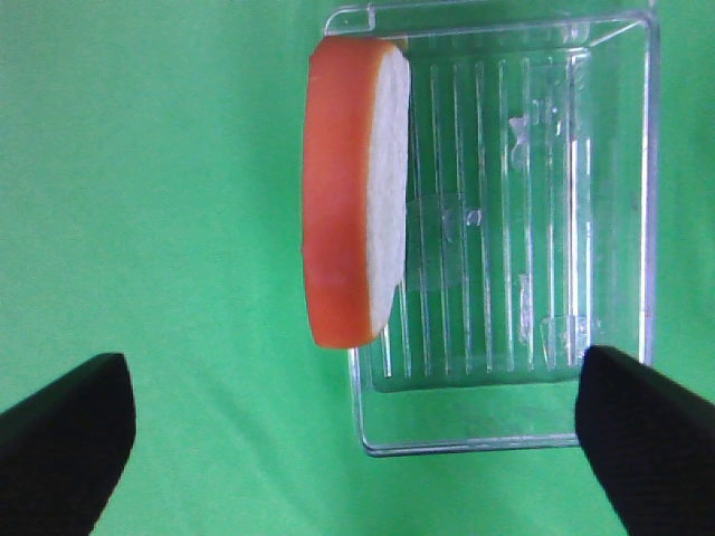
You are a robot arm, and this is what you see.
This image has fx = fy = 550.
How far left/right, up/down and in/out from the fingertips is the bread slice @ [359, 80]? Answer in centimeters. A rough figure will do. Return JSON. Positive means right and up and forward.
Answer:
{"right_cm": 0, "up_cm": 6, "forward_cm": 5}
